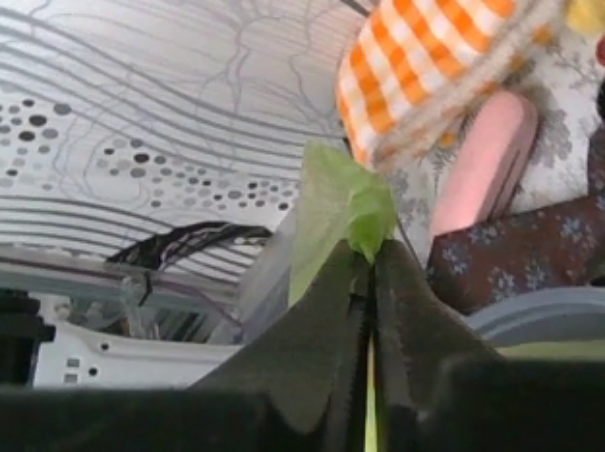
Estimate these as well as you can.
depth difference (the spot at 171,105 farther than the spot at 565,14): 19.6 cm
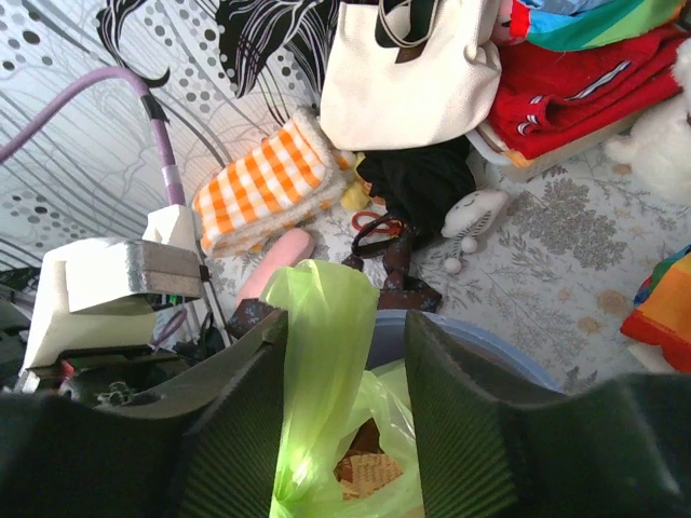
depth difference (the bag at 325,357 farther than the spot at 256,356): 4.0 cm
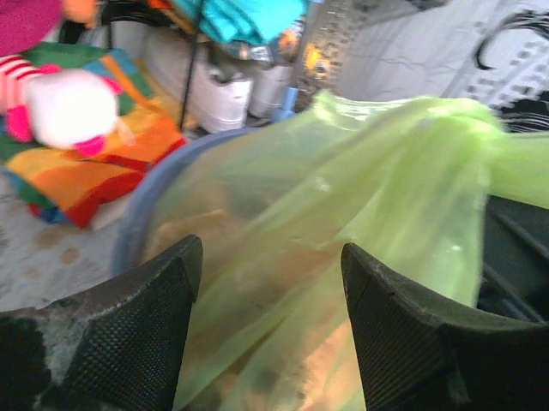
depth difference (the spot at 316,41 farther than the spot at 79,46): 33.4 cm
